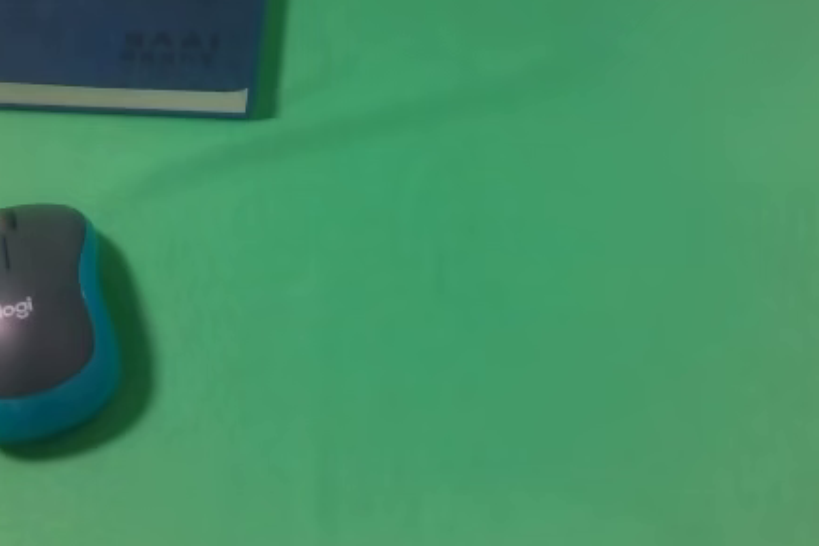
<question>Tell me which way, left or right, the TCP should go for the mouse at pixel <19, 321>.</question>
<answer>Left</answer>
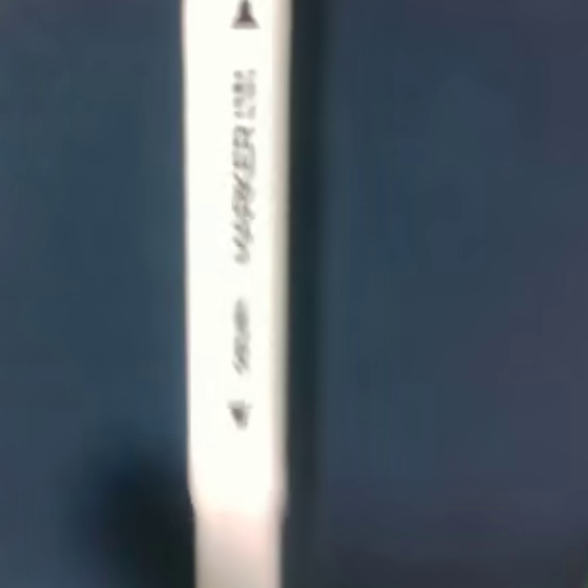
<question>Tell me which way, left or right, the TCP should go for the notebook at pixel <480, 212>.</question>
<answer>Right</answer>
